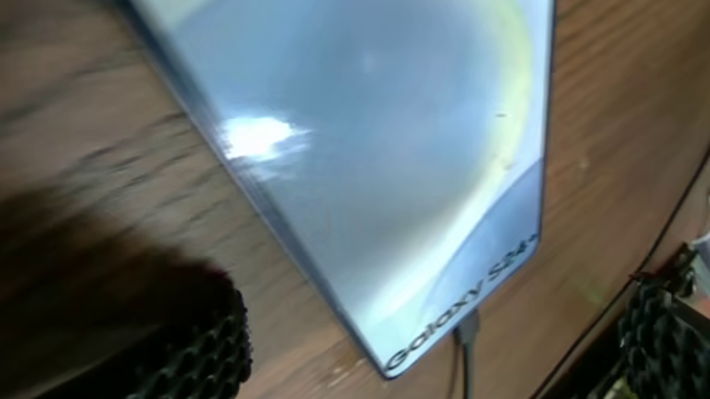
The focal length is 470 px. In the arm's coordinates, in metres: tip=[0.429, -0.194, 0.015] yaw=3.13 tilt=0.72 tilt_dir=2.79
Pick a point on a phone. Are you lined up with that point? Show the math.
Phone: at (338, 12)
Spot straight below the gripper: (363, 254)
Offset right in the image ~ -0.001 m
Offset up in the image ~ 0.058 m
Image right, in the arm's axes = (cos(yaw), sin(yaw)) = (cos(3.13), sin(3.13)) = (-1.000, 0.012)
Image up, in the arm's axes = (-sin(yaw), cos(yaw)) = (-0.012, -1.000)
Move = offset right * image right + offset up * image up = -0.001 * (-1.000, 0.012) + 0.058 * (-0.012, -1.000) = (0.000, -0.058) m
Target = tip + move = (0.429, -0.194) + (0.000, -0.058) = (0.429, -0.252) m
Length of the move = sqrt(0.000**2 + (-0.058)**2) = 0.058 m
Lined up (within 0.02 m)? 0.058 >= 0.02, so no
